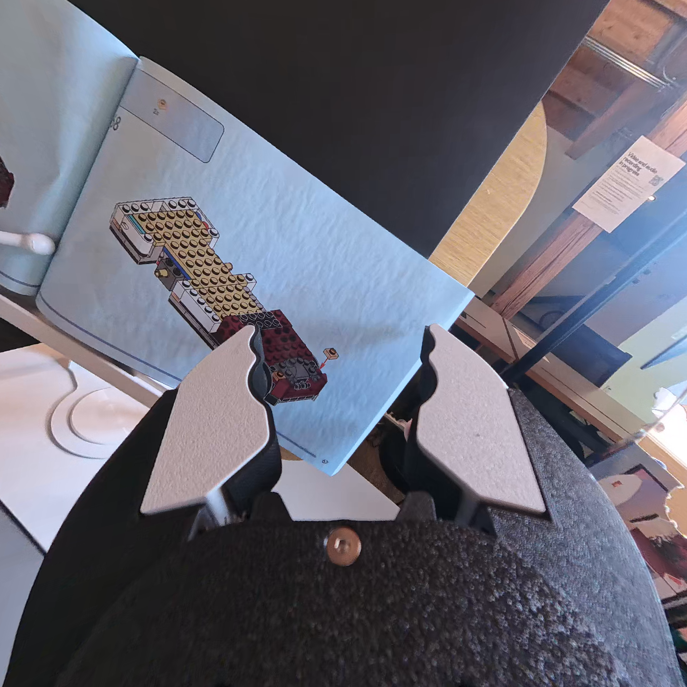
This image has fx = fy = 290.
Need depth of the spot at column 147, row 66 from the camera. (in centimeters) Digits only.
12.1

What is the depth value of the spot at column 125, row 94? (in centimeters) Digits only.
12.6

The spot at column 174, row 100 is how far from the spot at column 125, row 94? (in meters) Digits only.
0.027

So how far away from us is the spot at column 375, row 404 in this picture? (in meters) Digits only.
0.158

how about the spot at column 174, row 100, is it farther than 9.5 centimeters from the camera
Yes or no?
yes

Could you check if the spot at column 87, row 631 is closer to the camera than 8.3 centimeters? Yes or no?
yes

